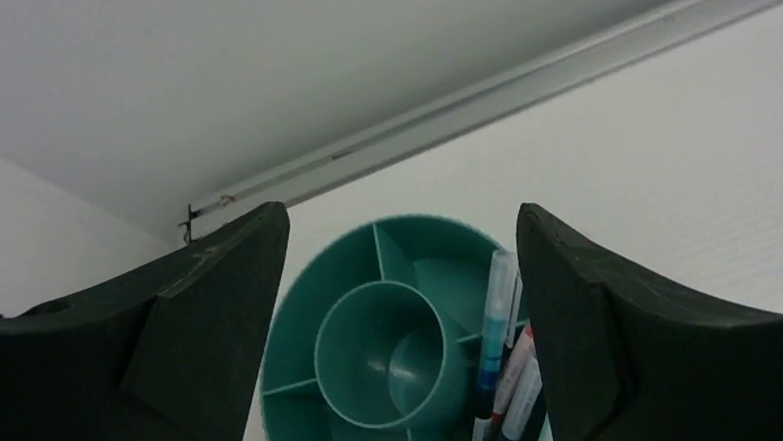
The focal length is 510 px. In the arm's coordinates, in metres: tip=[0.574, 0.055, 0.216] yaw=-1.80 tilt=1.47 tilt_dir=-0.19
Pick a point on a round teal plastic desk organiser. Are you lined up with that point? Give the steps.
Round teal plastic desk organiser: pixel (391, 359)
Where the gripper would land if lowered vertically: (513, 358)
Gap right in the picture ≈ -0.068 m
Gap up in the picture ≈ -0.003 m
Picture right, in the arm's axes = (cos(yaw), sin(yaw)) = (cos(-1.80), sin(-1.80)) = (-0.227, -0.974)
Picture up, in the arm's axes = (-sin(yaw), cos(yaw)) = (0.974, -0.227)
Move = gap right · picture right + gap up · picture up = -0.068 · (-0.227, -0.974) + (-0.003) · (0.974, -0.227) = (0.013, 0.067) m
New position = tip + move = (0.574, 0.055) + (0.013, 0.067) = (0.587, 0.122) m
Distance to move = √(0.013² + 0.067²) = 0.068 m
Lined up (within 0.02 m)? 0.068 ≥ 0.02, so no
